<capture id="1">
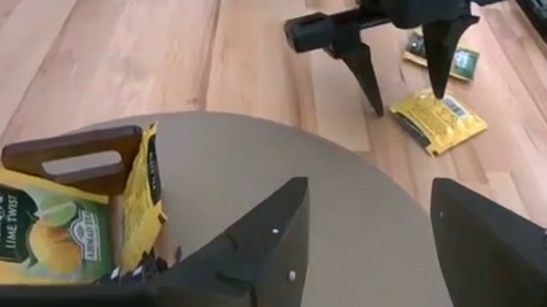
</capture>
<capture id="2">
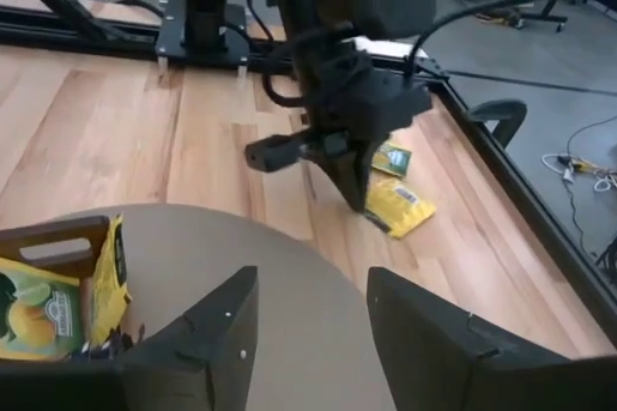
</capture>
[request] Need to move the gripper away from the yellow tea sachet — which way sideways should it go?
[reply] Right
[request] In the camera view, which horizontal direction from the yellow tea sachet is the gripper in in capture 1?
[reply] Right
